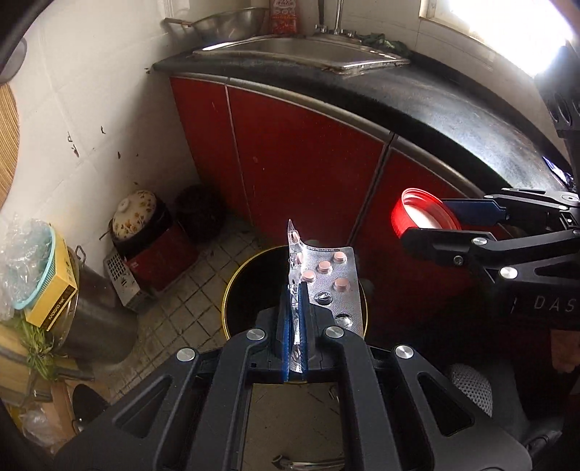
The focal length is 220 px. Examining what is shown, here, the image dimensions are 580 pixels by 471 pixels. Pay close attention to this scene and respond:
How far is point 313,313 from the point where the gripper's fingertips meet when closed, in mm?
41

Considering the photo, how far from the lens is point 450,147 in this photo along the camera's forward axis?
7.04 inches

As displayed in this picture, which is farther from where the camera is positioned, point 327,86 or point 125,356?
point 125,356

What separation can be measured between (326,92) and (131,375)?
3.748 feet

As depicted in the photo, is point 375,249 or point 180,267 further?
point 180,267

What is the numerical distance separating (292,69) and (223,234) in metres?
0.85

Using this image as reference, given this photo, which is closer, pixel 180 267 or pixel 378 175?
pixel 378 175

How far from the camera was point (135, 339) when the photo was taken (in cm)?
70.7

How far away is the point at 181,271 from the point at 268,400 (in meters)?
0.64

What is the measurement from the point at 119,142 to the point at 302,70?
0.72 m

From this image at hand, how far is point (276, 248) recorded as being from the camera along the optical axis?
1.325 ft

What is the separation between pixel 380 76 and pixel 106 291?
1.04 m

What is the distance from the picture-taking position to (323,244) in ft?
1.96

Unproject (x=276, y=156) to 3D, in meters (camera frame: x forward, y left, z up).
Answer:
(0.485, 0.033, 0.178)

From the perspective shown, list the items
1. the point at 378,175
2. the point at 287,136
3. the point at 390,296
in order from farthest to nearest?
the point at 390,296 > the point at 287,136 > the point at 378,175

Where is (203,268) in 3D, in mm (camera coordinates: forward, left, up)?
(918, 382, -149)

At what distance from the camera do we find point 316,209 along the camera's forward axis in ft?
1.69

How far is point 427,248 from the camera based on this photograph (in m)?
0.10

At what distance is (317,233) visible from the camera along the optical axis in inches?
22.98

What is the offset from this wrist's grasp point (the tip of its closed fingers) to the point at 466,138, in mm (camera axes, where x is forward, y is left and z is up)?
(49, -205, 146)

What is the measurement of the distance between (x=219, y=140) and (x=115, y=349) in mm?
897

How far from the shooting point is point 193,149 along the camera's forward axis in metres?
0.82

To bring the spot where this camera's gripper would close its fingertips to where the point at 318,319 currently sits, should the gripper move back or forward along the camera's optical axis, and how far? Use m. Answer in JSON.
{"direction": "back", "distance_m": 0.043}

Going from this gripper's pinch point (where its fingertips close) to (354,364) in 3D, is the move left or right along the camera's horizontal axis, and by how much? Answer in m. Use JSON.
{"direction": "right", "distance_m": 0.020}

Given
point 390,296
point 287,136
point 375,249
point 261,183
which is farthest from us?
point 261,183

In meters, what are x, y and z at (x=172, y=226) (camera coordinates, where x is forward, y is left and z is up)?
(0.729, 0.431, 0.029)

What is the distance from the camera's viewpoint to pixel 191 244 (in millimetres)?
894
